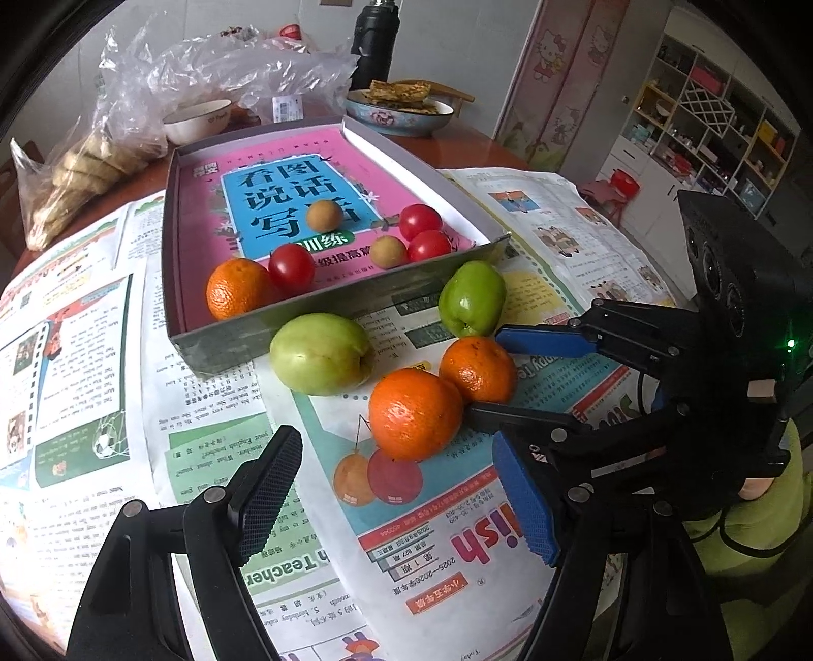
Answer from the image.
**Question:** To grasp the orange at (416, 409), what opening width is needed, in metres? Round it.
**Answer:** Maybe 0.04 metres.

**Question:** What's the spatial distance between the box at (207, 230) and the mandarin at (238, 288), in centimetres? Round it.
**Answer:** Estimated: 12 centimetres.

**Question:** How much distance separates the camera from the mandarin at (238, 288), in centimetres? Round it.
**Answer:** 14 centimetres.

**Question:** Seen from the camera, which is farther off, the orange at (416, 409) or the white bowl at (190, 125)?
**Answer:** The white bowl sits farther back.

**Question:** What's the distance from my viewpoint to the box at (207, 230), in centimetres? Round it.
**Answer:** Roughly 21 centimetres.

